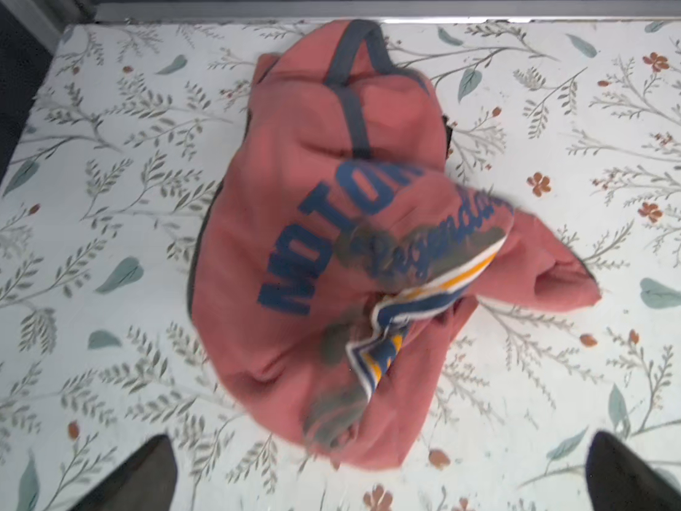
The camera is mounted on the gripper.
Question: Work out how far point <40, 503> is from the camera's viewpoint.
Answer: Looks like 0.256 m.

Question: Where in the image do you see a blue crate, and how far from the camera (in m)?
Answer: I don't see the blue crate anywhere in the frame.

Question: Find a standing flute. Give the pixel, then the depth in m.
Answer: I can't tell, because I don't see any standing flute.

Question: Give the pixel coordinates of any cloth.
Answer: <332, 247>

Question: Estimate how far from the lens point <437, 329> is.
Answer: About 0.239 m.

